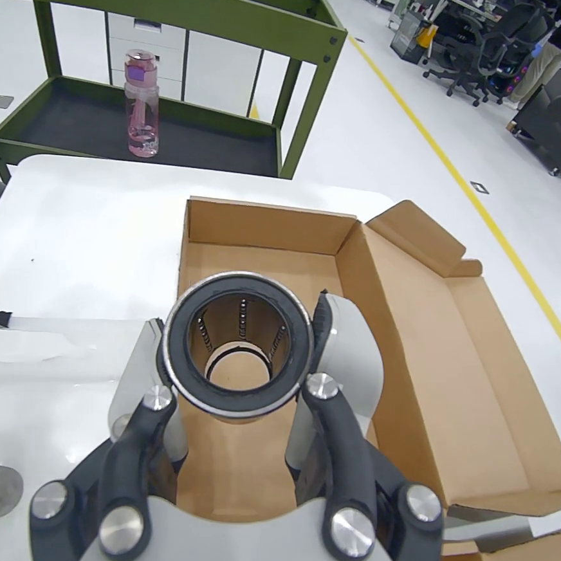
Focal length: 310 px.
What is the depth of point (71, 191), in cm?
41.1
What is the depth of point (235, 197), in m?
0.463
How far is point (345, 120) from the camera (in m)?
2.027
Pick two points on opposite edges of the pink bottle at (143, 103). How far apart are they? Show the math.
Real size ≈ 7.3 cm
Opposite edges: (126, 103), (158, 103)
Size in the image = 158 − 126 = 32 px
